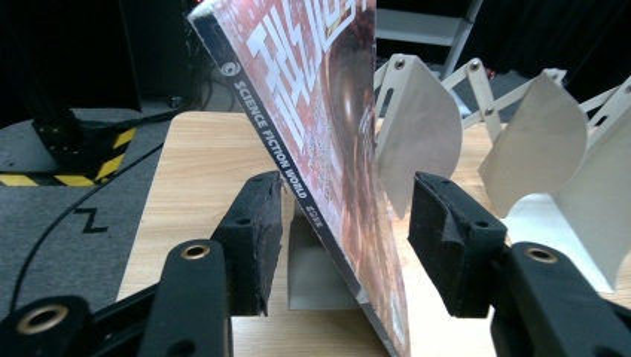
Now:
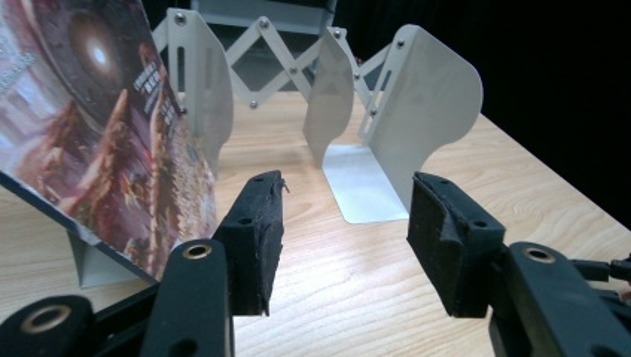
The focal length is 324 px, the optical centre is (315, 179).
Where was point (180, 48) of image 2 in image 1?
[390, 89]
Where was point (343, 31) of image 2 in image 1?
[560, 73]
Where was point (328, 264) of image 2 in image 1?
hidden
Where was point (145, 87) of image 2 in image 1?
[362, 129]
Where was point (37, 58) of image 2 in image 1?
[331, 123]
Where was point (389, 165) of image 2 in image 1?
[581, 222]
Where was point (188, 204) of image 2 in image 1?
[386, 246]
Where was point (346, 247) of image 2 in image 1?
hidden
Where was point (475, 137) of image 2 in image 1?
out of view
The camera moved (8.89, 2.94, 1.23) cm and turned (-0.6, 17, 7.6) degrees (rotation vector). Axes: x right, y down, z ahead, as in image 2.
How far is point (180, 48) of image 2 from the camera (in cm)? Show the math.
Match in image 1: (390, 89)
Lens distortion: small
Without the rotation = (390, 89) rotated by (0.6, -17, -7.6) degrees = (280, 84)
Shift in x = 280 − 180 = 100 px
Pixels from centre = 280 − 315 = -35 px
Depth = (focal length × move right − pixels from centre × move ahead) ÷ shift = (324 × 8.89 − (-35) × 1.23) ÷ 100 = (2880.36 − (-43.05)) ÷ 100 = 2923.41 ÷ 100 = 29.2 cm
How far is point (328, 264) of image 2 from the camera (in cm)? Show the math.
Match in image 1: hidden, so can't triangulate
Estimated depth ≈ 30.7 cm
